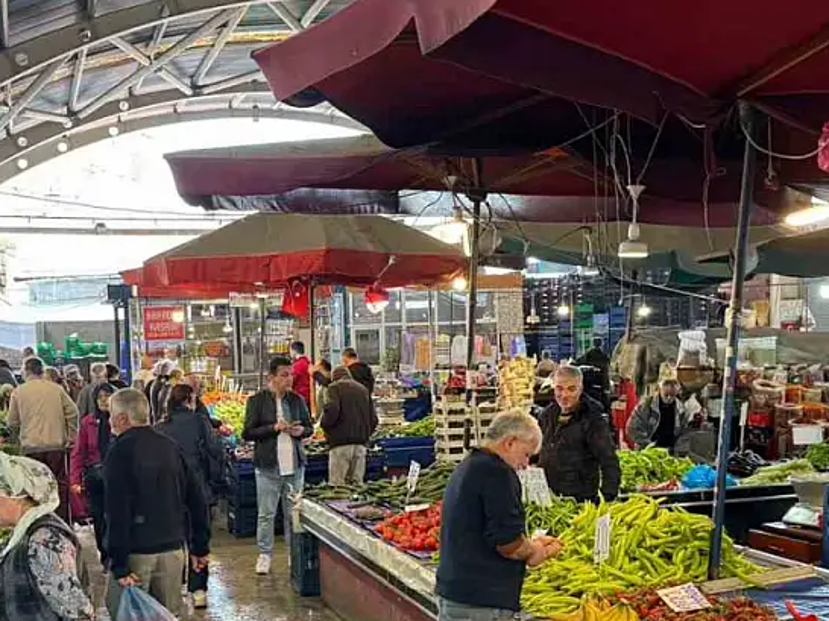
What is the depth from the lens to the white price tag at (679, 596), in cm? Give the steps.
Edges: (655, 592), (711, 604)
True span across the view ≈ 24.8 cm
Span in the image = √((711 − 655)² + (604 − 592)²) = 57 px
Focal length ≈ 1010 px
Distance from the camera = focal length × true span ÷ span in the image = 1010 × 24.8 ÷ 57 = 439.4 cm
